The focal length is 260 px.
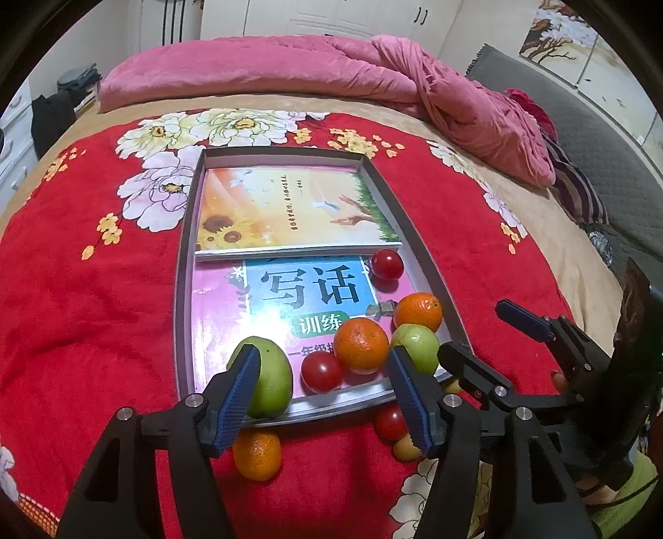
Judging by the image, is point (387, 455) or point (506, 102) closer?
point (387, 455)

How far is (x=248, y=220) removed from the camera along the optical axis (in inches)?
9.39

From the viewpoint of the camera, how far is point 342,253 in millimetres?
250

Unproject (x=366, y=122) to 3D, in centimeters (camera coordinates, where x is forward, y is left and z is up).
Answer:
(42.8, -7.8, 31.8)

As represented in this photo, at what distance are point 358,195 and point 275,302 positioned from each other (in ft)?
0.58

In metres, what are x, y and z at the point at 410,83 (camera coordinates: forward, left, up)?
(0.565, -0.252, 0.606)

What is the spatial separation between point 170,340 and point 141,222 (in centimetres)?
13.6

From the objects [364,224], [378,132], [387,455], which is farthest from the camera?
[378,132]

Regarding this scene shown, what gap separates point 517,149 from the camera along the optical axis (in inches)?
19.91

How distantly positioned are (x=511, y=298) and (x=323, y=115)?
44.4cm

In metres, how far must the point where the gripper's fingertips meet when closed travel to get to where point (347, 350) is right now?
0.04

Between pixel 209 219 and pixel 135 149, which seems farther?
pixel 135 149

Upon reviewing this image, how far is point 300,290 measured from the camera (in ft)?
0.72

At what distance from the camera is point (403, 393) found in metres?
0.09

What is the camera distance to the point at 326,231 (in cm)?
25.1

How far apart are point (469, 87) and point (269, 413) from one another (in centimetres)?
75.9

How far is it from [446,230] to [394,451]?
27.6cm

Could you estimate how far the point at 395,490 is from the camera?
0.479 feet

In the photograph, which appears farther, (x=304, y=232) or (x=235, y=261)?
(x=304, y=232)

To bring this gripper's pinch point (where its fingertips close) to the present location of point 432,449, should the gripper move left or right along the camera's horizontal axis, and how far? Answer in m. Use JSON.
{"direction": "right", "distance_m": 0.033}

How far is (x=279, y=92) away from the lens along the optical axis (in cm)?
50.7

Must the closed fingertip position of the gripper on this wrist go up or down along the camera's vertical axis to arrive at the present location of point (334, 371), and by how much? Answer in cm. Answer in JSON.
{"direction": "down", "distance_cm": 2.4}

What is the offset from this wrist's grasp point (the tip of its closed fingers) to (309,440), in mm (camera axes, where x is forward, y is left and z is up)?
(29, 12, -78)

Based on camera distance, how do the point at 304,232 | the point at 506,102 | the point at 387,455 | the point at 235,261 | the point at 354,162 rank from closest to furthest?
the point at 387,455 → the point at 235,261 → the point at 304,232 → the point at 354,162 → the point at 506,102

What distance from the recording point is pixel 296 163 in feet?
1.02

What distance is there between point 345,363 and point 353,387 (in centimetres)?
2.8

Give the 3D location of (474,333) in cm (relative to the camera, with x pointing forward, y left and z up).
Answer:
(23.5, -15.7, -5.3)
